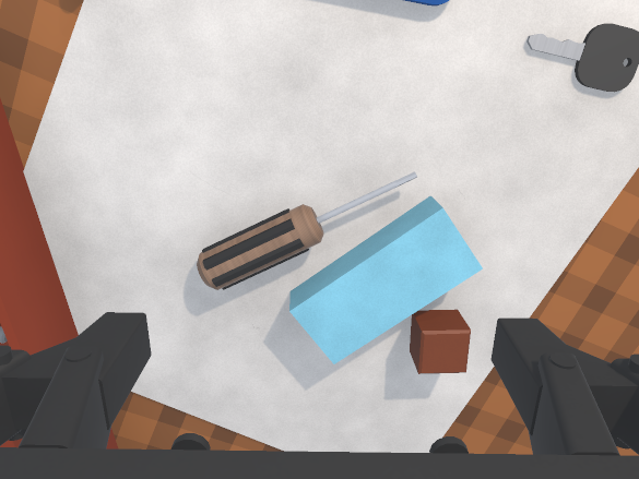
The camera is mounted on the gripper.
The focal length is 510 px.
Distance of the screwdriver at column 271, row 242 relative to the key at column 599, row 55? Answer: Around 17.2 centimeters
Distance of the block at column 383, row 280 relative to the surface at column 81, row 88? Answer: Around 16.2 centimeters
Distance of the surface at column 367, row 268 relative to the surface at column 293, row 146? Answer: Around 6.7 centimeters
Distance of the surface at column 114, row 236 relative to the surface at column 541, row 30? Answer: Around 22.2 centimeters
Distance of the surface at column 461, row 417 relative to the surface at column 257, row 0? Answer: Around 24.8 centimeters
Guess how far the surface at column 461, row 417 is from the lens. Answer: Around 29.7 centimeters
